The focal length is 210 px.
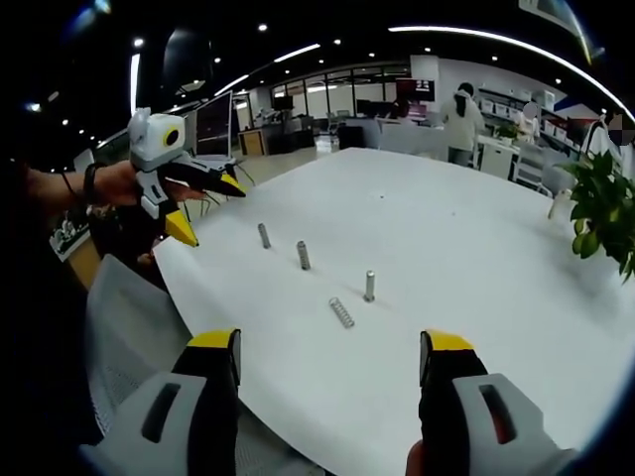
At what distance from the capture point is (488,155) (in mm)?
1905

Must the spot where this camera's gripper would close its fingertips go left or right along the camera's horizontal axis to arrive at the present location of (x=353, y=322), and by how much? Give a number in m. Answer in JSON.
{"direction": "right", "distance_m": 0.035}

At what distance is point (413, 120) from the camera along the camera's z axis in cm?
236.6

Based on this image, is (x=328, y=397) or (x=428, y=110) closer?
(x=328, y=397)

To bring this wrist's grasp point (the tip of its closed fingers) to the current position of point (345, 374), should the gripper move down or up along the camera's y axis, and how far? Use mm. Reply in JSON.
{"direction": "down", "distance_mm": 102}

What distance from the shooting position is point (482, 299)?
274 mm

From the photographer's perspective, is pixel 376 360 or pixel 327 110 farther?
pixel 327 110

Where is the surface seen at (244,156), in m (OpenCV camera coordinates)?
(-2.173, -2.302, 4.984)

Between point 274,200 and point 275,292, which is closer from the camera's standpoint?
point 275,292

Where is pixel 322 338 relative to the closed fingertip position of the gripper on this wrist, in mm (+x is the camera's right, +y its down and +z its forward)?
(-8, 71, 144)

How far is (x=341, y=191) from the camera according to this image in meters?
0.656

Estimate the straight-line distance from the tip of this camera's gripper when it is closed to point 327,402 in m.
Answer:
0.144

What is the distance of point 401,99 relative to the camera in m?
1.935

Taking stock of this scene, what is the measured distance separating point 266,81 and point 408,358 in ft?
23.329

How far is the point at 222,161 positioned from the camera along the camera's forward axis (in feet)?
2.021

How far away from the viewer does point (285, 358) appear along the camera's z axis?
0.247 metres

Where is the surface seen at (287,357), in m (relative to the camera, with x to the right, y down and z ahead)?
(-0.052, 0.154, 0.248)

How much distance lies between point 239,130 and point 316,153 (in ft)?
8.717

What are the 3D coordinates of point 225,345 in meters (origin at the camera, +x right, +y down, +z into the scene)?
(-0.041, 0.042, 0.071)

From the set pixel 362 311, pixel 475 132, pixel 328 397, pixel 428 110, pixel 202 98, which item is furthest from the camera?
pixel 202 98

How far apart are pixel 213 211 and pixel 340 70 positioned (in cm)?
629.0

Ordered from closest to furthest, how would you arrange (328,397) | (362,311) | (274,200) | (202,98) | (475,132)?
(328,397) → (362,311) → (274,200) → (475,132) → (202,98)

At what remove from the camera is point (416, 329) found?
0.856ft

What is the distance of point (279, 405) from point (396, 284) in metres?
0.257

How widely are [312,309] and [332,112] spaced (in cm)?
623.7

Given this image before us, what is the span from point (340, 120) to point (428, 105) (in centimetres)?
291.8

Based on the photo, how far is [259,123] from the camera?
484.6 centimetres
